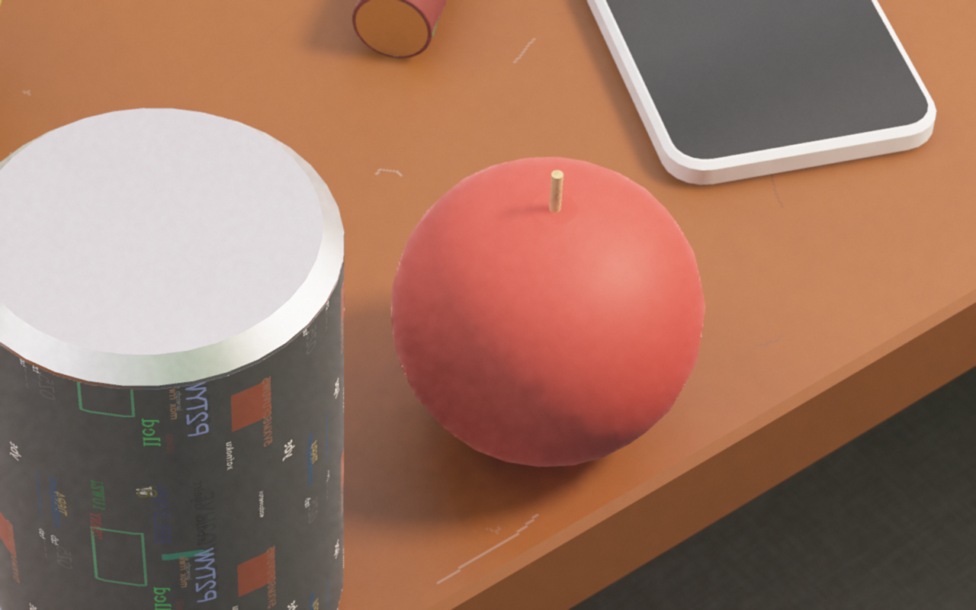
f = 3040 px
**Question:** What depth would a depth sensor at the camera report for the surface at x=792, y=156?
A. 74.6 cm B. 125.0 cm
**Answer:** A.

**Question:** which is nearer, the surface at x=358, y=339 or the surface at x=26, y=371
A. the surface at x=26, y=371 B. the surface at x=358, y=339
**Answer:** A.

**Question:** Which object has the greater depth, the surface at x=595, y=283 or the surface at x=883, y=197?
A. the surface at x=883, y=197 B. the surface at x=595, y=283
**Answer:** A.

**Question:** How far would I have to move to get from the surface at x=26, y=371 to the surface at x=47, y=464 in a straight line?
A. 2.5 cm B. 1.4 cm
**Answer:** A.

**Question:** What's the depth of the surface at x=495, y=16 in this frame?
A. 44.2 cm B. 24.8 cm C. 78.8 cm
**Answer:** C.

